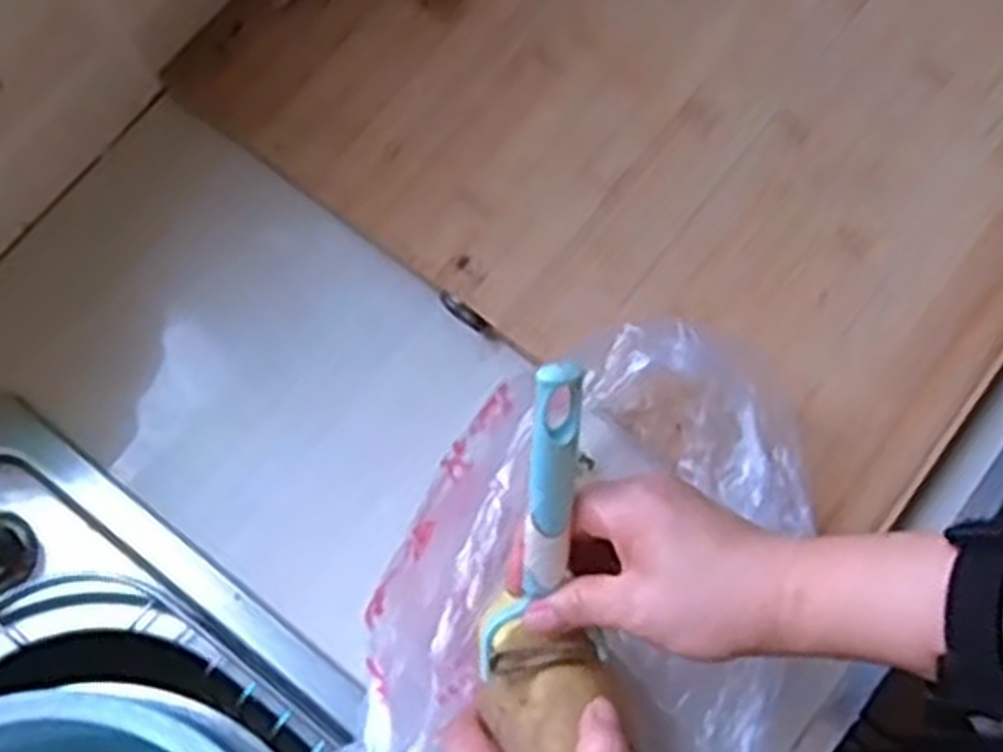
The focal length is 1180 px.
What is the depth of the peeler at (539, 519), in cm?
48.8
